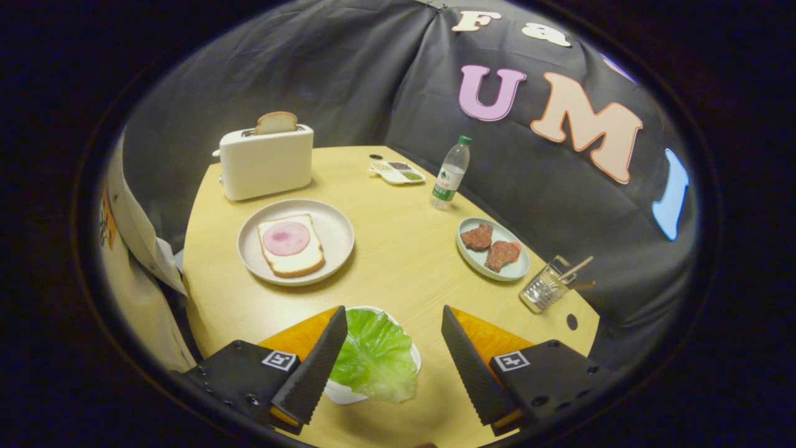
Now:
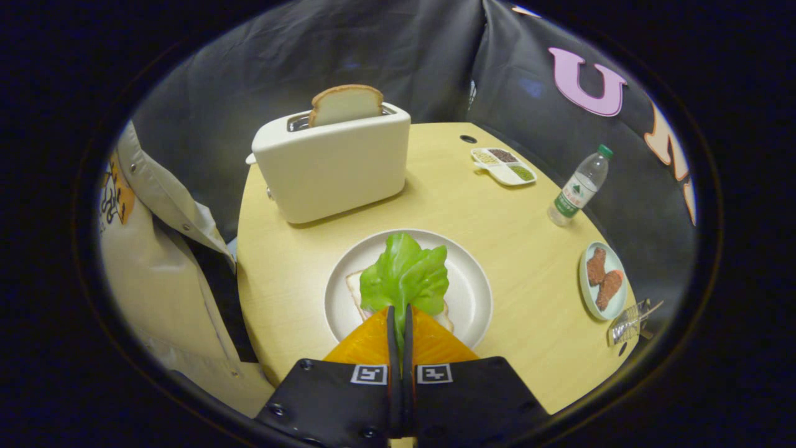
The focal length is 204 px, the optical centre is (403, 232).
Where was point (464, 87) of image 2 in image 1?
[384, 118]
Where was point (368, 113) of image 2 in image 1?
[288, 129]
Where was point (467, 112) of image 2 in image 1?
[385, 139]
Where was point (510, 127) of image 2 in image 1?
[417, 147]
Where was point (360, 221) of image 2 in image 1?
[277, 201]
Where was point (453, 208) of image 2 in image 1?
[343, 196]
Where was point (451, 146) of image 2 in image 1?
[359, 161]
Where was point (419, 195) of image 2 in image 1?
[321, 188]
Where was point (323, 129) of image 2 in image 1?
[261, 136]
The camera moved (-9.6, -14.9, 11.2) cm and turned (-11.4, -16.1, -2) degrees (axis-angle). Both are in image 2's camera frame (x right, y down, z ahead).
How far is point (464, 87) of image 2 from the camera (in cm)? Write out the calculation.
Same point in image 1: (384, 118)
Lens distortion: too large to triangulate
Estimated depth ≈ 60.2 cm
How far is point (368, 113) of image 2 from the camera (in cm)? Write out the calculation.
Same point in image 1: (288, 129)
Lens distortion: too large to triangulate
Estimated depth ≈ 20.2 cm
